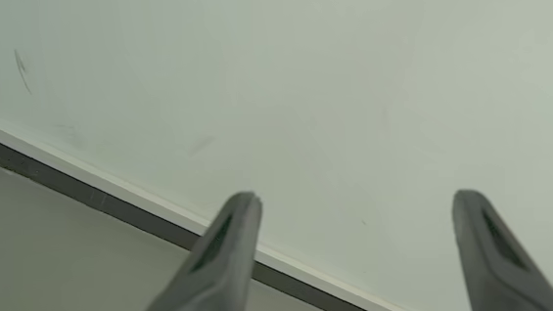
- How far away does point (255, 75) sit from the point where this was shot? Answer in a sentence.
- From the lens, point (255, 75) is about 25.8 inches away.
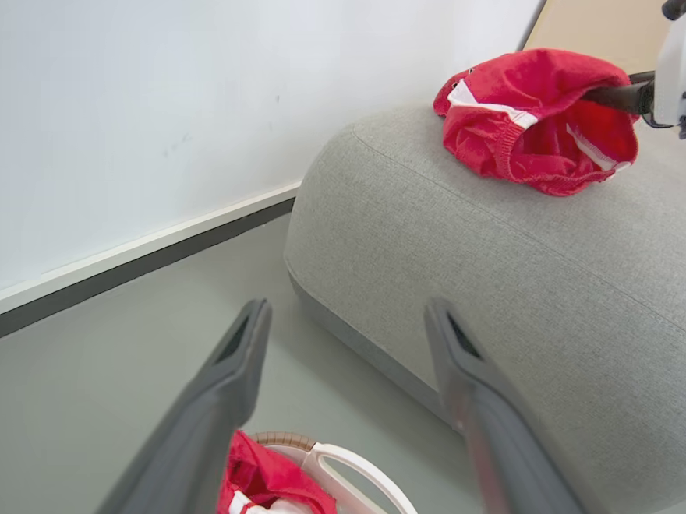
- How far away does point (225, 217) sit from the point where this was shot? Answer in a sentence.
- From the lens, point (225, 217) is about 27.5 inches away.
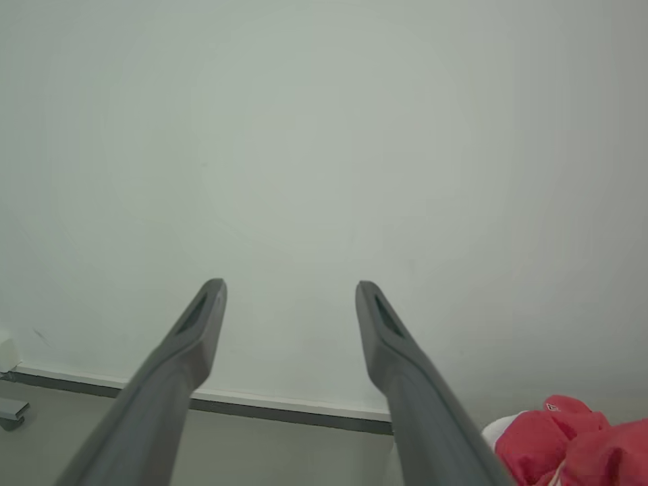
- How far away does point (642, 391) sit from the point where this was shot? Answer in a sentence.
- From the lens, point (642, 391) is about 25.6 inches away.
